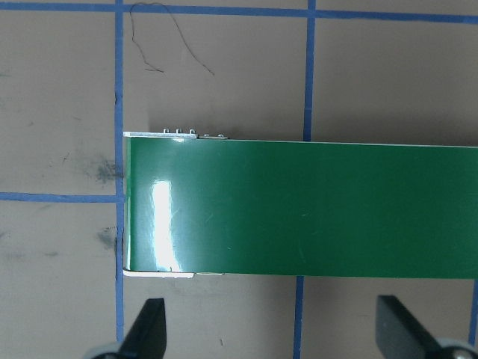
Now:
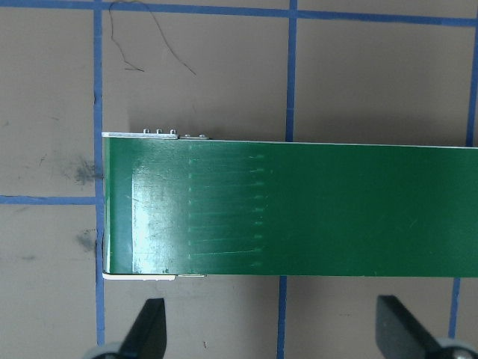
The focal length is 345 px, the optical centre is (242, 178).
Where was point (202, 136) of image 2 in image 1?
[220, 136]
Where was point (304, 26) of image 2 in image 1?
[322, 26]
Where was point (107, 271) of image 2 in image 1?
[127, 268]
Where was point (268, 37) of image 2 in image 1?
[286, 37]
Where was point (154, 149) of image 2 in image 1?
[173, 148]
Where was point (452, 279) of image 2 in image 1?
[473, 282]
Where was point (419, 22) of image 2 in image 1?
[440, 21]
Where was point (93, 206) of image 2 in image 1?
[114, 204]
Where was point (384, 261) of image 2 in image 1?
[403, 262]
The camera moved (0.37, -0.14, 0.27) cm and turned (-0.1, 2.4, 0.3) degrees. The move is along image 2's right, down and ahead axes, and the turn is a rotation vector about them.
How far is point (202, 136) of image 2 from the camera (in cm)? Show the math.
In image 1: (220, 136)
Lens distortion: small
Without the rotation = (220, 136) rotated by (0.1, -2.4, -0.3) degrees = (205, 135)
Parallax in x = 205 - 202 = 3 px, too small to triangulate
Depth ≈ 39.0 cm
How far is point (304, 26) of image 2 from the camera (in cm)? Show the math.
In image 1: (322, 26)
Lens distortion: small
Without the rotation = (322, 26) rotated by (0.1, -2.4, -0.3) degrees = (306, 26)
Parallax in x = 306 - 304 = 2 px, too small to triangulate
Depth ≈ 43.6 cm
